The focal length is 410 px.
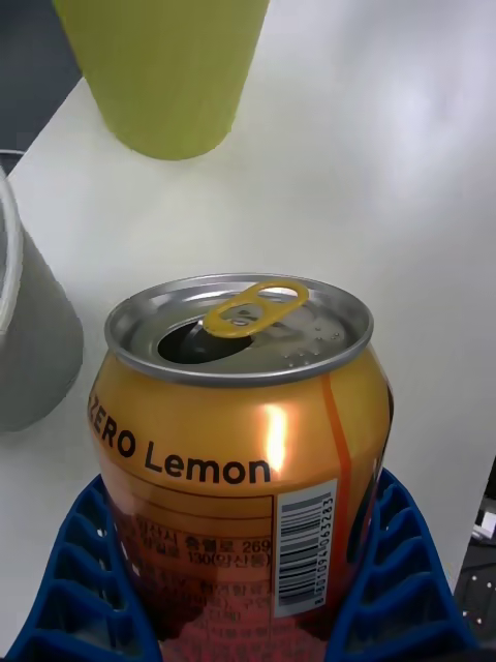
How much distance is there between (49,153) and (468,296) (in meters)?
0.509

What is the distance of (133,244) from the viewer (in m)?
0.436

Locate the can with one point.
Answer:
[243,434]

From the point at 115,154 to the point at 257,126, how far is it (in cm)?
17.2

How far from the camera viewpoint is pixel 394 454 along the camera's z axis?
0.429 m

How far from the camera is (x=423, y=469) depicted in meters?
0.430

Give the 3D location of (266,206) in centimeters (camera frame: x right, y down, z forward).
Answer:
(2.3, -14.6, 46.8)

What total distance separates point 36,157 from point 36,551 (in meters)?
0.399

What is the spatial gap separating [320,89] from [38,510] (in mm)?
572

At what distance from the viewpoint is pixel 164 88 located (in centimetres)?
33.6

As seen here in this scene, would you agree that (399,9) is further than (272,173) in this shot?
Yes

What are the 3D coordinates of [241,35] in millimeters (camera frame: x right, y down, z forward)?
(-4, -228, 308)

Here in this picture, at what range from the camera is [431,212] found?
502 millimetres

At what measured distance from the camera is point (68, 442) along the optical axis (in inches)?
15.14

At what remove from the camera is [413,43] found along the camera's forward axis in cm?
55.7

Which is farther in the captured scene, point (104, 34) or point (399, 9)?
point (399, 9)

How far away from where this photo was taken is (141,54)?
30.0cm
